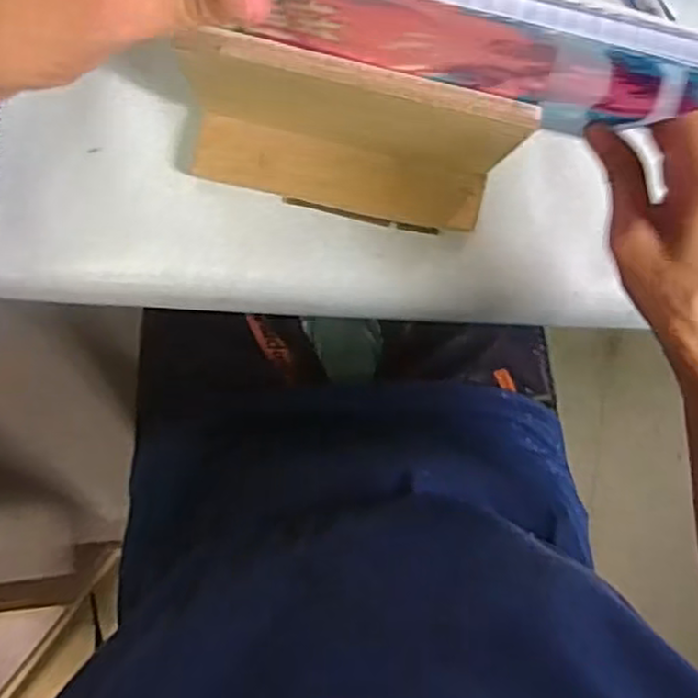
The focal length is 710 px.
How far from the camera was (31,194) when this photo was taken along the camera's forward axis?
0.389 m

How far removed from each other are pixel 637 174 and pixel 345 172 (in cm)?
15.8

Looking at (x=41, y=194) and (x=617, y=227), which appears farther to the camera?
(x=41, y=194)

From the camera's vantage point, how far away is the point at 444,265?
406 mm

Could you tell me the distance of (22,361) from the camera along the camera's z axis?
1.264 metres

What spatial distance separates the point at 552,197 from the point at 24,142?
289 millimetres

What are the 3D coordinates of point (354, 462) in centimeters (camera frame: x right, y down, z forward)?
(0.5, 7.0, 46.6)

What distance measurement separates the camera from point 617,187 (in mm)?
299

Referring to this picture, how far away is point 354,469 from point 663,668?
0.225 meters

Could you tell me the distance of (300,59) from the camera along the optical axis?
28.4 cm

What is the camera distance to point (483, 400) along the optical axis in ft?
1.825

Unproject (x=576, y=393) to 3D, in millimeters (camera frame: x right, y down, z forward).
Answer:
(415, 79, 1274)

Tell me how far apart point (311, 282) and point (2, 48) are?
23.0 cm

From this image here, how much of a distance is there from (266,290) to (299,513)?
0.121m

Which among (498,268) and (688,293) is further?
(498,268)

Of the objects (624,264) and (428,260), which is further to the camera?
(428,260)

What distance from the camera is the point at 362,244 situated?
400mm

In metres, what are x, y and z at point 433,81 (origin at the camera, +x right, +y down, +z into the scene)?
(0.035, -0.112, 0.285)

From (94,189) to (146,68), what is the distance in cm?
7.2

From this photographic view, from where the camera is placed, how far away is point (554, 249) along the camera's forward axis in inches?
15.71

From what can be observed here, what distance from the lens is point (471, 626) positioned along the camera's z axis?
0.278 m
